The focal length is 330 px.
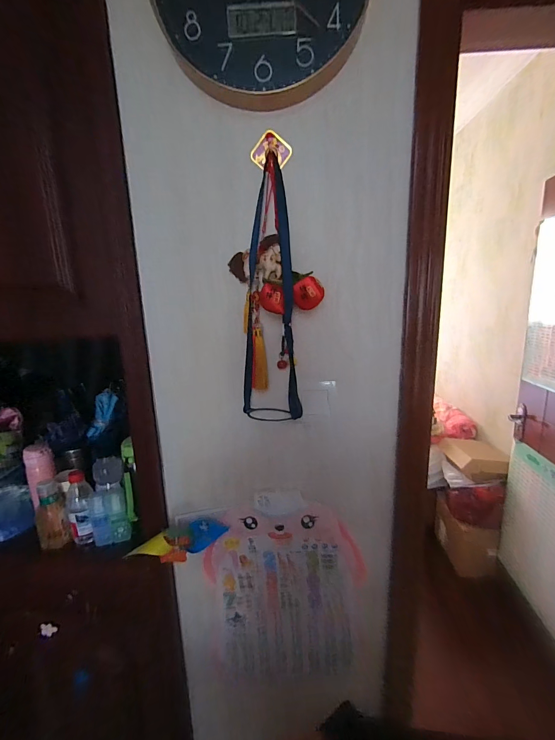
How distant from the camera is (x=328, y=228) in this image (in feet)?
2.012

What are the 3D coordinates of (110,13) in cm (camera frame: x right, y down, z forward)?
(-27.3, -58.3, 54.4)

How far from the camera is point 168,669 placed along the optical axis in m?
1.027

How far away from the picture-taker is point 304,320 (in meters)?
0.647

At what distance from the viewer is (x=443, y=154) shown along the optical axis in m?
0.565

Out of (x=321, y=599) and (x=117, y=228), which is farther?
(x=321, y=599)

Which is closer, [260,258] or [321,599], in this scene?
[260,258]

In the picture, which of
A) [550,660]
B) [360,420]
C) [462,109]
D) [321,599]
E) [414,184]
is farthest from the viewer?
[462,109]

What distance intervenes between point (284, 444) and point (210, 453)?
0.167 metres

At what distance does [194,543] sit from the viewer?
0.742 metres

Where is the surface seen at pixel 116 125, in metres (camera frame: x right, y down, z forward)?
(-0.283, -0.428, 0.583)

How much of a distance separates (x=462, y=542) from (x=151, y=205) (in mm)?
2407

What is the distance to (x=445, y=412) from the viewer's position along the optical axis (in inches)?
100.12

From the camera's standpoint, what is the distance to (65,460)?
0.919 meters

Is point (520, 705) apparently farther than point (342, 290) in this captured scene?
Yes

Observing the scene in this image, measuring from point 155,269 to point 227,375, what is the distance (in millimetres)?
252

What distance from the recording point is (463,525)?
6.666 feet

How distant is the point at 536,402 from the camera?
1.528 metres

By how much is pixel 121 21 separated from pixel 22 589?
4.135 ft

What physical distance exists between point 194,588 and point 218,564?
138mm

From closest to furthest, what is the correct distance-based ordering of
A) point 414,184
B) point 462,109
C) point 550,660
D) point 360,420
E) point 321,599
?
point 414,184 → point 360,420 → point 321,599 → point 550,660 → point 462,109

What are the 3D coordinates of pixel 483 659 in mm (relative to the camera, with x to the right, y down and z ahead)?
(1098, 1542, 1773)

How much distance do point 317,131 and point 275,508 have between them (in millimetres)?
736
